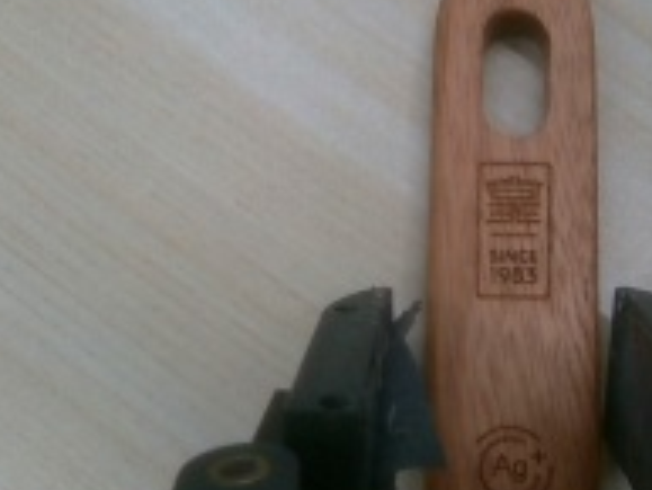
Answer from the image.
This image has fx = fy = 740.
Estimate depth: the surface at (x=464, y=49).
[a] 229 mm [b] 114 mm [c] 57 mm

[b] 114 mm

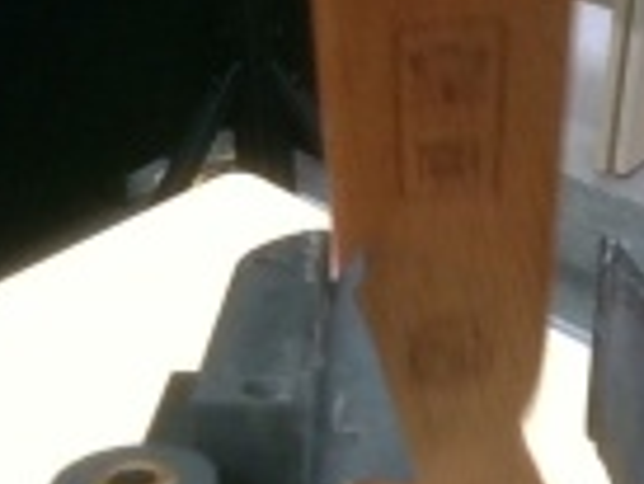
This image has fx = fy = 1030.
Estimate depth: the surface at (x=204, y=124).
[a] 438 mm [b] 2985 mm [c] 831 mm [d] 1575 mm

[d] 1575 mm

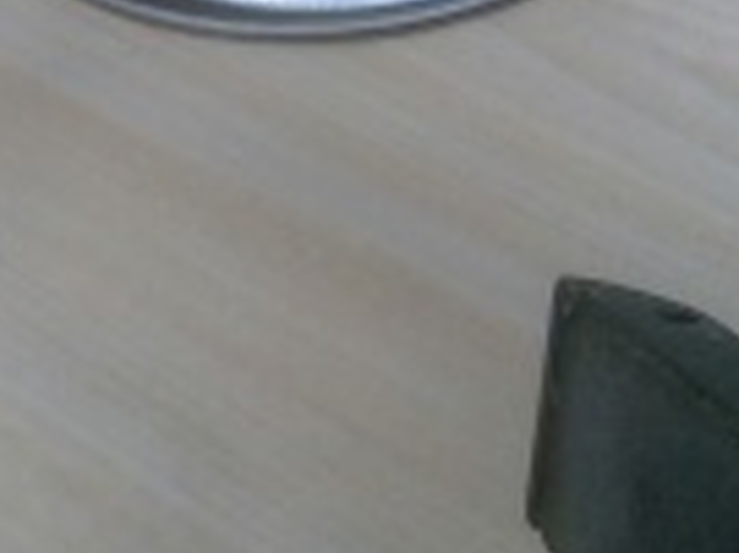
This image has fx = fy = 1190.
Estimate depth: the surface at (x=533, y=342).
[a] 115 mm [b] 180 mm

[b] 180 mm

